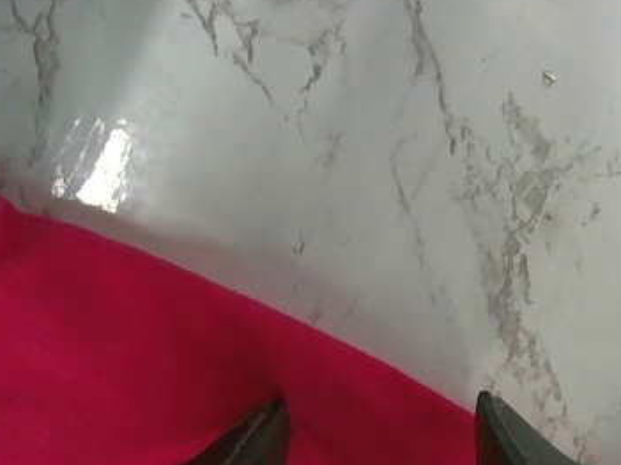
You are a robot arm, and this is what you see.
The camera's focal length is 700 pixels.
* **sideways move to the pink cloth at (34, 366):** Left: 7 cm
